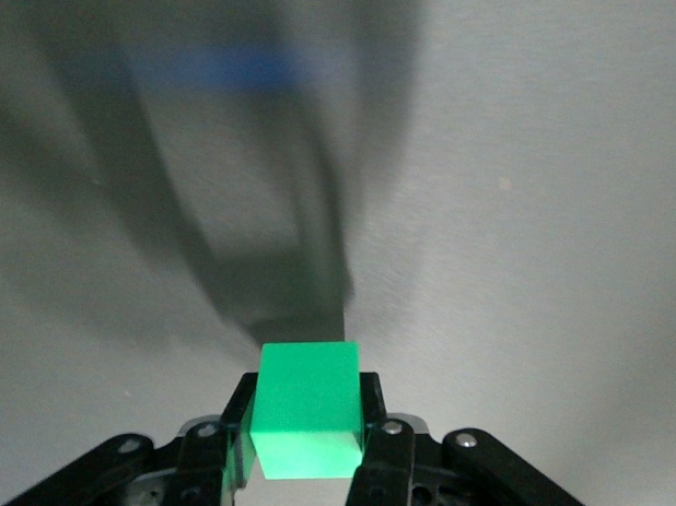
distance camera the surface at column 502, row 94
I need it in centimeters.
That's 11.3 cm.
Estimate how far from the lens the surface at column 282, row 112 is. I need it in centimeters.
I'd say 11.2 cm.
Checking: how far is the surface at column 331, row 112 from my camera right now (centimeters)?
It's 11.2 cm away.
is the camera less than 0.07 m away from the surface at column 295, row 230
nope
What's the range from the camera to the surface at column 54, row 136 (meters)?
It's roughly 0.110 m from the lens.
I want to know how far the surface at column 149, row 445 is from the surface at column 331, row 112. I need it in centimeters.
It's about 10.1 cm.
